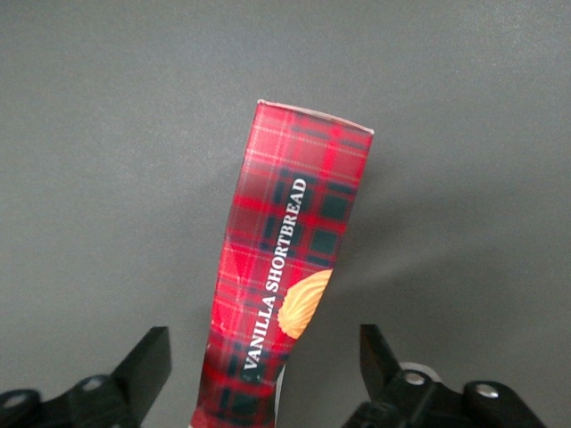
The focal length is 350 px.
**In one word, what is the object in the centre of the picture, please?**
Box

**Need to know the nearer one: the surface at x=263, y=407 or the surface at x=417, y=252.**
surface at x=263, y=407

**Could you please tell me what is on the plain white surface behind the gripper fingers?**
The surface is grey; a shortbread box.

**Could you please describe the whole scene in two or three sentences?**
A red tartan box labelled "VANILLA SHORTBREAD", with a picture of a biscuit on it, sits against a plain grey surface. Two black gripper fingers are visible at the lower left and lower right of the picture. A soft shadow falls to the right of the box.

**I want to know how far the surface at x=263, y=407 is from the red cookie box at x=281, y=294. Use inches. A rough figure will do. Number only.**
2

